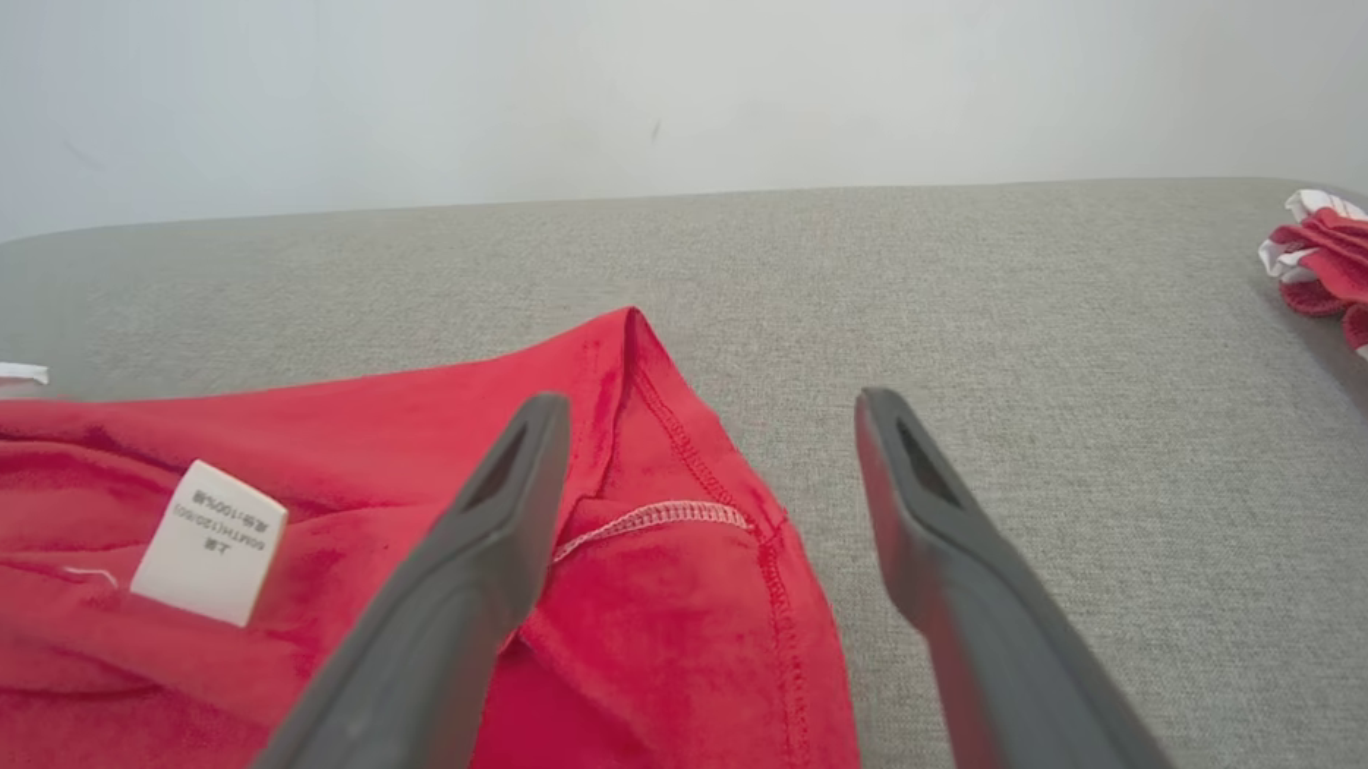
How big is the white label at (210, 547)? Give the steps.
Real size: about 3.1 cm
Edges: (186, 610), (237, 480)
Size in the image = sqrt((237 - 186)^2 + (610 - 480)^2) = 140 px
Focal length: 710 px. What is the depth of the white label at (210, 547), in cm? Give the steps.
Depth = focal length * real size / size in the image = 710 * 3.1 / 140 = 15.7 cm
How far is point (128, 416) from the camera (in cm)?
21.3
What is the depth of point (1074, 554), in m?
0.203
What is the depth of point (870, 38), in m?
0.557
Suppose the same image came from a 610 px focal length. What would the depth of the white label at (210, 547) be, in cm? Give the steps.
Depth = focal length * real size / size in the image = 610 * 3.1 / 140 = 13.5 cm
